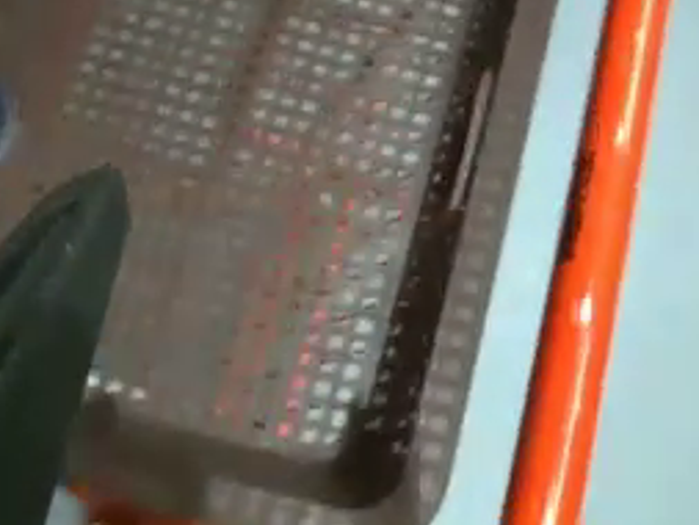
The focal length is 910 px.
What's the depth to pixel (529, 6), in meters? 0.385 meters
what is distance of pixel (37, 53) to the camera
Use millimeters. 449 millimeters
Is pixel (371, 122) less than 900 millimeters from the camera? yes
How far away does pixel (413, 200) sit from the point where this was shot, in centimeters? 43.5 centimeters
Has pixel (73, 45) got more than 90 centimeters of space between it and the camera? no
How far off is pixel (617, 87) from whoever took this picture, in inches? 13.9 inches
